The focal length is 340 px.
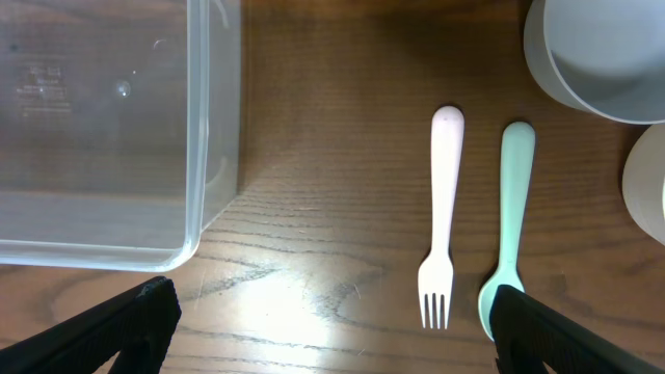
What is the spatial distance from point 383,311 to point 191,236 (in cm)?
16.6

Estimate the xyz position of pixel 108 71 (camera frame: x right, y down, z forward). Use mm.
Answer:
(-160, -83, 241)

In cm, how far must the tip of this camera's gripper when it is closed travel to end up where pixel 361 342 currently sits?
19.4

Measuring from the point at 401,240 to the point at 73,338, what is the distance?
0.216 metres

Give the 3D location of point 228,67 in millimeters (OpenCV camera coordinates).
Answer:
(-72, -84, 239)

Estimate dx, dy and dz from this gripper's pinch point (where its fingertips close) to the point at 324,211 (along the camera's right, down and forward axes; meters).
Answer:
(-0.003, -0.016, 0.156)

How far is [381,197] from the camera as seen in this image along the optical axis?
9.74 inches

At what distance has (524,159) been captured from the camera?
0.233m

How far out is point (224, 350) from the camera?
10.69 inches

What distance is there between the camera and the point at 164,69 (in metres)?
0.239

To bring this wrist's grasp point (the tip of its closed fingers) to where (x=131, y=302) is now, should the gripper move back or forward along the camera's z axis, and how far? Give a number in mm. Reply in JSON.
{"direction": "back", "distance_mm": 19}

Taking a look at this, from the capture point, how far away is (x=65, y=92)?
24.5 cm

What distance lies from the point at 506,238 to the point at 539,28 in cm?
13.8

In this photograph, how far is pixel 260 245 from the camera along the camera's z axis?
257 millimetres

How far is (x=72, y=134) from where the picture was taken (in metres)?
0.249

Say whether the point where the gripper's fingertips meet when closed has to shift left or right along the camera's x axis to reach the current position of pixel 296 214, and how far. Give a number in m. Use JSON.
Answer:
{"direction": "left", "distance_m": 0.024}

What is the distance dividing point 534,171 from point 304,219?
16.9 centimetres

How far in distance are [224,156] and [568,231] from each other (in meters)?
0.258

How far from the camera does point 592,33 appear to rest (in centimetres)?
22.3

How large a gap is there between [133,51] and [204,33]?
0.410 feet

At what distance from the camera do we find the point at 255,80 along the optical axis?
0.783 feet

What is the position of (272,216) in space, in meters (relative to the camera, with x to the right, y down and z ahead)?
(-0.042, 0.023, 0.253)

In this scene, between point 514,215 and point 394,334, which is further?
point 394,334

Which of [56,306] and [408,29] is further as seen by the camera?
[56,306]

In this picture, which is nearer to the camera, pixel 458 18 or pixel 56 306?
pixel 458 18
